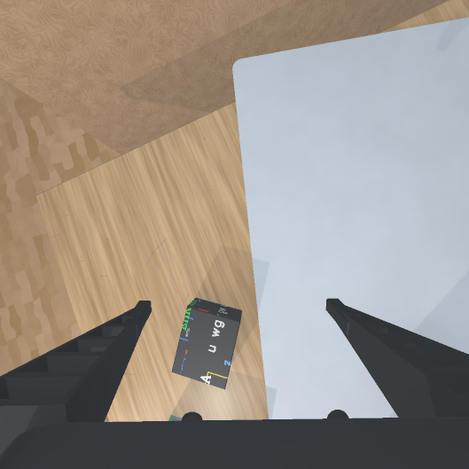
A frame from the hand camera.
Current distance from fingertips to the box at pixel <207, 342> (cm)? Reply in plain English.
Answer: The gap is 10.9cm.
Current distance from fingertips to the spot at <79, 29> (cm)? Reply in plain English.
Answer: The gap is 40.1cm.
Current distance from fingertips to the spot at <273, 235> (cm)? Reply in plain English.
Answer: The gap is 12.9cm.
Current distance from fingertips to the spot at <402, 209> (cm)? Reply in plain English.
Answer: The gap is 20.6cm.
